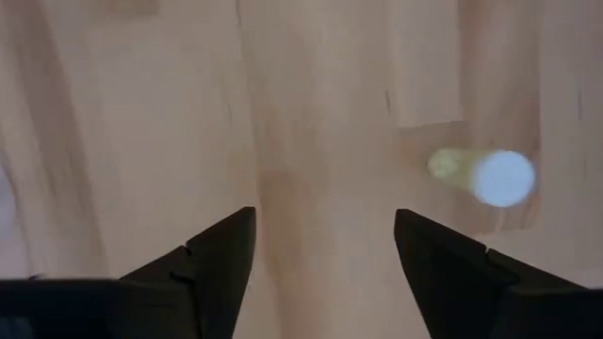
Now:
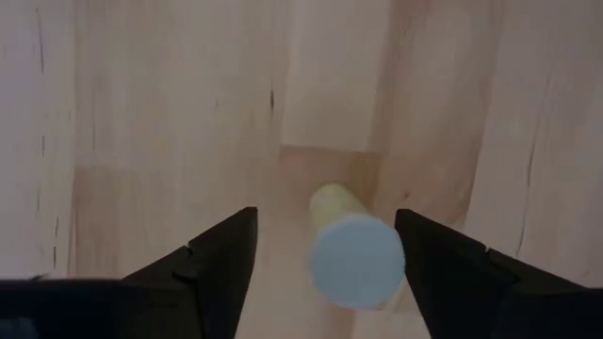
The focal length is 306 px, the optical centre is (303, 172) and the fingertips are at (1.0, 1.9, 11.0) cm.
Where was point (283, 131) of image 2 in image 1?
[398, 119]
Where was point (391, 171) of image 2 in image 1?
[478, 129]
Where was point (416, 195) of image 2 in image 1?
[499, 141]
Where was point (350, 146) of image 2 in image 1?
[446, 118]
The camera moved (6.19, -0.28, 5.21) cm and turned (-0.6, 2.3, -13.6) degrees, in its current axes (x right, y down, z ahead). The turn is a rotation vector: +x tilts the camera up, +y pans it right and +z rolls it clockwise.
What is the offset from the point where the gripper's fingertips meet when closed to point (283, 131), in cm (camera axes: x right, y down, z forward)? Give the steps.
Match in image 1: (398, 119)
Lens distortion: small
Without the rotation = (398, 119) rotated by (0.6, -2.3, 13.6) degrees = (395, 139)
Disparity in x = 395 - 283 = 112 px
Pixels from centre = 395 - 303 = 92 px
Depth = (focal length * move right - pixels from centre * move ahead) / disparity = (306 * 6.19 - 92 * 5.21) / 112 = (1894.14 - 479.32) / 112 = 1414.82 / 112 = 12.6 cm
Right of the camera = (x - centre x) * depth / focal length = (283 - 303) * 12.6 / 306 = -0.8 cm
Down from the camera = (y - centre y) * depth / focal length = (131 - 172) * 12.6 / 306 = -1.7 cm
From the fingertips = (right, down, depth) - fingertips = (-0.8, -1.7, 12.6) - (1.0, 1.9, 11.0) = (-1.8, -3.6, 1.6) cm
Between the fingers? no
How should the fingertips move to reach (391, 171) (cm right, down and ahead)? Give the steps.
Match in image 1: (478, 129)
Lens distortion: small
Without the rotation = (478, 129) rotated by (0.6, -2.3, 13.6) degrees = (468, 167)
Disparity in x = 468 - 391 = 77 px
Pixels from centre = 468 - 303 = 165 px
Depth = (focal length * move right - pixels from centre * move ahead) / disparity = (306 * 6.19 - 165 * 5.21) / 77 = (1894.14 - 859.65) / 77 = 1034.49 / 77 = 13.4 cm
Right of the camera = (x - centre x) * depth / focal length = (391 - 303) * 13.4 / 306 = 3.9 cm
Down from the camera = (y - centre y) * depth / focal length = (171 - 172) * 13.4 / 306 = 0.0 cm
From the fingertips = (right, down, depth) - fingertips = (3.9, 0.0, 13.4) - (1.0, 1.9, 11.0) = (2.9, -1.9, 2.4) cm
Between the fingers? no
